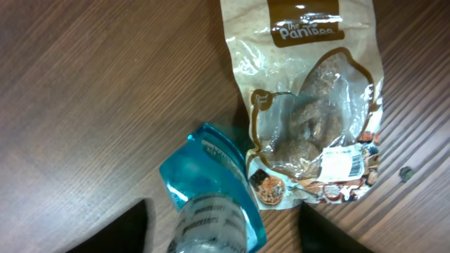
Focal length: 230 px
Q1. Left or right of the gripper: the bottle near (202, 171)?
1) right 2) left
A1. 2

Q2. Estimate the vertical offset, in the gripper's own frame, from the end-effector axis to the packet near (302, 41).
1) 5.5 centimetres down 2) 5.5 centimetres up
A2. 2

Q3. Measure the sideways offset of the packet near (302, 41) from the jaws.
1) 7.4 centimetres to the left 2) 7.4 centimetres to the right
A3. 2

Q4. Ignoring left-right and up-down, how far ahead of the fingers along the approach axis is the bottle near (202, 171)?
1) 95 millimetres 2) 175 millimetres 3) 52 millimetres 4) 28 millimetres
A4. 4

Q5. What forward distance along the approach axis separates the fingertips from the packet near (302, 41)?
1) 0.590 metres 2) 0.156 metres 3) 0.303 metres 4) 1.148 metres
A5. 2

